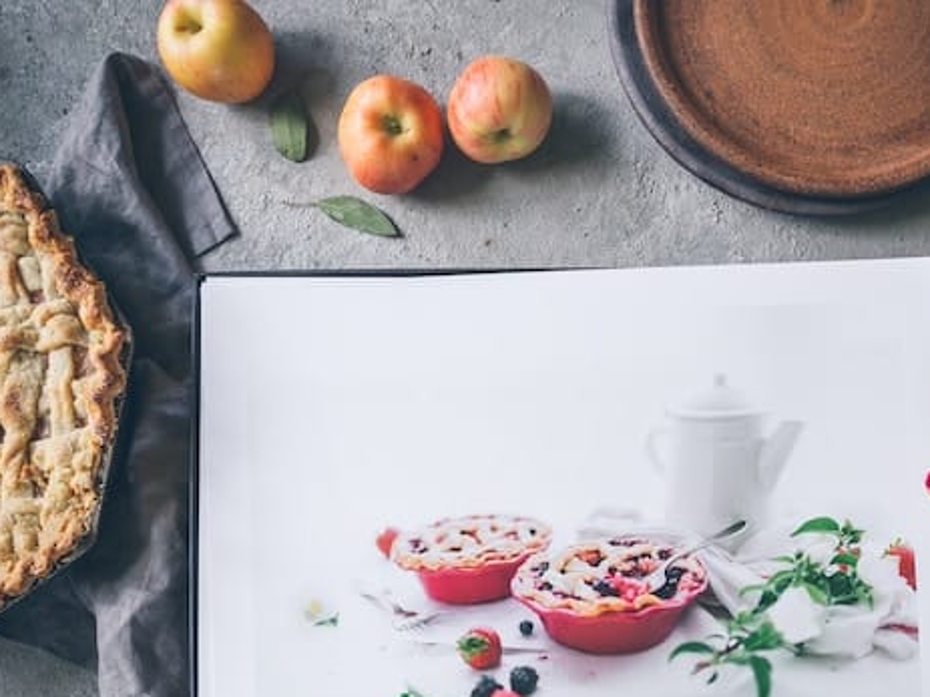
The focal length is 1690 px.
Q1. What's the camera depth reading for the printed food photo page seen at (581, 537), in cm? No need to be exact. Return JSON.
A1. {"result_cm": 95}

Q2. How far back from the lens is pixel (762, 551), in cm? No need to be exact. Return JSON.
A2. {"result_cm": 95}

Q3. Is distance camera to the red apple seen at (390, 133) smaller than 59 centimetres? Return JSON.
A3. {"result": false}

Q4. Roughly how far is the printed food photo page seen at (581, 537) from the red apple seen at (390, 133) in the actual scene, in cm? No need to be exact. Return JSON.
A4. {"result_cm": 25}

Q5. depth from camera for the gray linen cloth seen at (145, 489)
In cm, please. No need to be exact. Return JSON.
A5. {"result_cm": 94}

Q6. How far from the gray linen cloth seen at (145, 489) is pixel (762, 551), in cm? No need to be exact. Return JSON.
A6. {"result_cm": 35}

